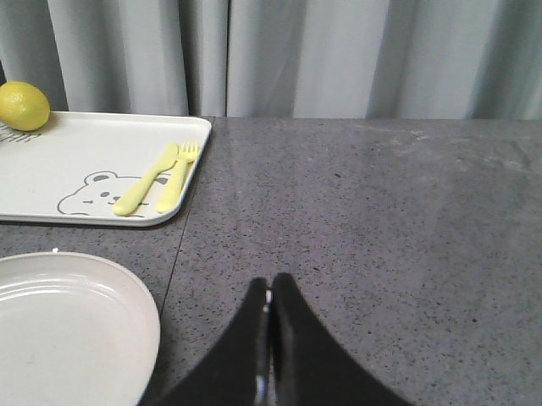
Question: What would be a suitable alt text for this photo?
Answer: A gripper reaches over a speckled grey surface with a white plate, a tray holding yellow cutlery, and a round yellow object.

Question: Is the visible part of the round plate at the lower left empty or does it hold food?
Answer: The visible part of the plate is empty.

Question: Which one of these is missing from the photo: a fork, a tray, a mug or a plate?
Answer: Mug

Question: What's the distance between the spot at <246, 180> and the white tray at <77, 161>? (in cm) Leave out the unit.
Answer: 21.4

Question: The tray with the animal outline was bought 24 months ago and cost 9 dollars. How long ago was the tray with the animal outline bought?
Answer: The tray was bought 24 months ago.

